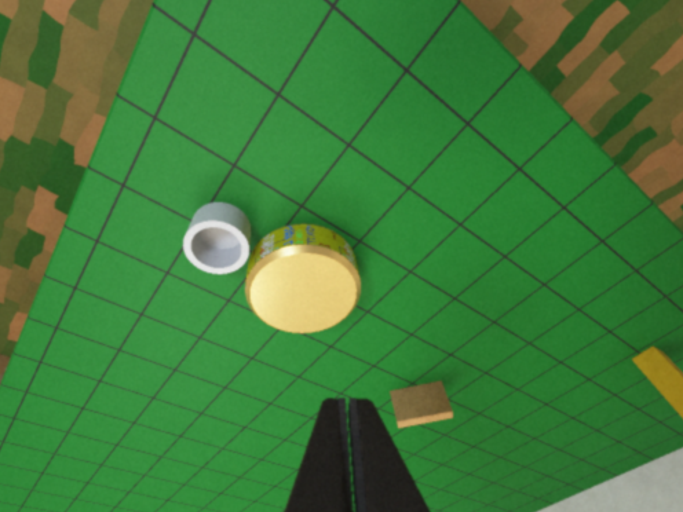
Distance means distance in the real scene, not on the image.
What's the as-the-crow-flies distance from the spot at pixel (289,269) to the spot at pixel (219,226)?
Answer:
5 cm
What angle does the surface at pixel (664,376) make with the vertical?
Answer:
0 degrees
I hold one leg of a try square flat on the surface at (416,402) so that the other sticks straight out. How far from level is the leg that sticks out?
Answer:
0 degrees
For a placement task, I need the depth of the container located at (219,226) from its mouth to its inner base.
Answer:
2 cm
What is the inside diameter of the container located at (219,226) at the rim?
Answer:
3 cm
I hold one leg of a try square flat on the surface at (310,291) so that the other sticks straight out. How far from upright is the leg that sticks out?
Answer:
0 degrees
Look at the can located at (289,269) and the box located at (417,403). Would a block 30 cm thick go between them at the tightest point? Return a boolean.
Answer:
false
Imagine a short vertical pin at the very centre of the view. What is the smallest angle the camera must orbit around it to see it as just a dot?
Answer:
37 degrees
